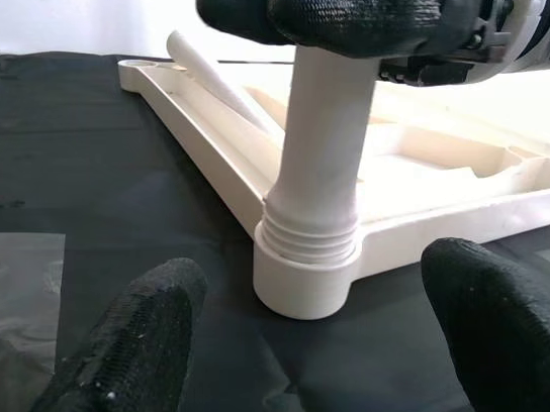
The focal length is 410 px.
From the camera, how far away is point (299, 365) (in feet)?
0.60

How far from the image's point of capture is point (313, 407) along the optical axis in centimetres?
16.3

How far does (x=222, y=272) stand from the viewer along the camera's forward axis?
0.23 m

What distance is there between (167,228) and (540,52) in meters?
0.23

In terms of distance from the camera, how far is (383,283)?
235 mm

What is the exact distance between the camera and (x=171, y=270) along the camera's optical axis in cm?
9.2

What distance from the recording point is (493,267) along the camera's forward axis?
7.6 centimetres

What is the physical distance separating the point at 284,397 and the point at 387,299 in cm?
8.6

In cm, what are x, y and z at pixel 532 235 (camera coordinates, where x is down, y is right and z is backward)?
(2.3, 19.5, -30.7)

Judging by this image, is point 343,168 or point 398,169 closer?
point 343,168

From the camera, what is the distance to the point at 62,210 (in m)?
0.28

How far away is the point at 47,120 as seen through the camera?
1.395 ft

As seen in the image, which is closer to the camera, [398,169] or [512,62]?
[512,62]

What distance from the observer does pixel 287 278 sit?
0.626 feet

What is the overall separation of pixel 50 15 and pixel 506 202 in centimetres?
75.0

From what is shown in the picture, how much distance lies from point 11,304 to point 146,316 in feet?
0.53

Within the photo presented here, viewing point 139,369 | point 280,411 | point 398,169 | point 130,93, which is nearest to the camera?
point 139,369

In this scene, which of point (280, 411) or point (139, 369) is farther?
point (280, 411)

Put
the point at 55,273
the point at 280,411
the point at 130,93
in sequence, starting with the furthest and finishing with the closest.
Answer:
1. the point at 130,93
2. the point at 55,273
3. the point at 280,411

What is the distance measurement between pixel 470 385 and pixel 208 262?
0.18 metres

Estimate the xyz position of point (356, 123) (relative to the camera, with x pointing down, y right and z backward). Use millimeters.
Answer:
(-32, 32, -162)

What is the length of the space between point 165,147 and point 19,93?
238 mm

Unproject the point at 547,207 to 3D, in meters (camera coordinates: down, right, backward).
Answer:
(0.001, 0.204, -0.302)
